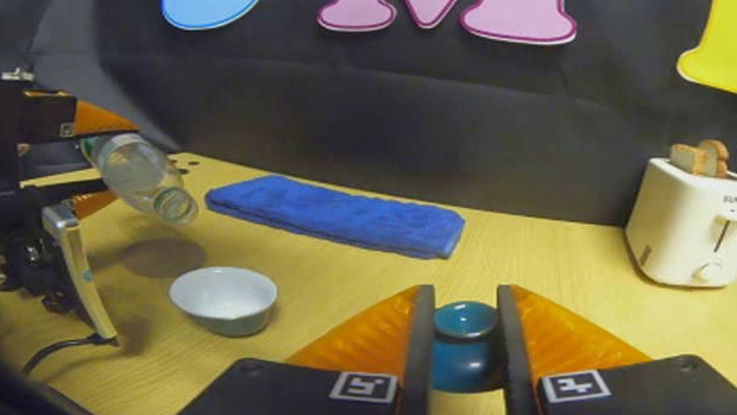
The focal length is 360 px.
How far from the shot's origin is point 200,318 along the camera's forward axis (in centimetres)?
22.7

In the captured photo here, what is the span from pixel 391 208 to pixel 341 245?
11.7cm

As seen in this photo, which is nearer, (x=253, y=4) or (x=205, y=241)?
(x=205, y=241)

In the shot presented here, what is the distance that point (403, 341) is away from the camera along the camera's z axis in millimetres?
102

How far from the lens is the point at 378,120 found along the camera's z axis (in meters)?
0.527

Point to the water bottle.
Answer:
(143, 177)

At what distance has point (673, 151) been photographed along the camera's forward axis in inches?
13.93

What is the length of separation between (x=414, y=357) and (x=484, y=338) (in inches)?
1.43

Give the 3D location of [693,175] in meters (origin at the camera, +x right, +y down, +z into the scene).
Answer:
(0.358, -0.031, 0.277)

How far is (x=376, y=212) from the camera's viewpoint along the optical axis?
1.589 feet

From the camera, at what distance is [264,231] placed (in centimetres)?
43.4

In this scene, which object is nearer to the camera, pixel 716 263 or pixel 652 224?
pixel 716 263

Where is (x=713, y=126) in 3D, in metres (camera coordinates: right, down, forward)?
(0.488, -0.122, 0.321)

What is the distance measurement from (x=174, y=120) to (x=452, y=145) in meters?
0.603

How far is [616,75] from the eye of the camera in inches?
14.16

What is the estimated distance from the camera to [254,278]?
0.930 feet

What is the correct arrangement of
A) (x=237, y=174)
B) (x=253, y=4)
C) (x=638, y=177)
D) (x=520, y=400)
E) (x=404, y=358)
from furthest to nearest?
1. (x=237, y=174)
2. (x=253, y=4)
3. (x=638, y=177)
4. (x=404, y=358)
5. (x=520, y=400)

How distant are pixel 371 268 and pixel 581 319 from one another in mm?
276

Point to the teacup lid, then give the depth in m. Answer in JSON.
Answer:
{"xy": [464, 343], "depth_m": 0.115}
